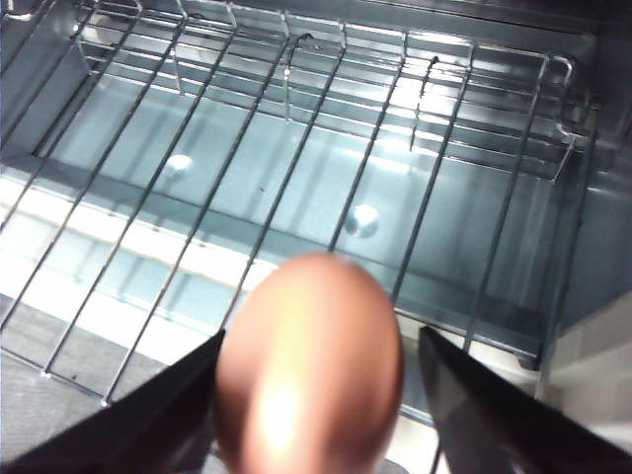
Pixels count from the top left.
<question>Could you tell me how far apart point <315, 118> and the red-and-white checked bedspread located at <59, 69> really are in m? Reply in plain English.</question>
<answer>I don't see a red-and-white checked bedspread.</answer>
<question>Point <103, 115> is how far from the camera in m? Reply in plain English.</question>
<answer>I'd estimate 0.258 metres.</answer>
<question>At which pixel can you see a rack, and how far away, in m?</question>
<answer><299, 151>, 0.215 metres</answer>
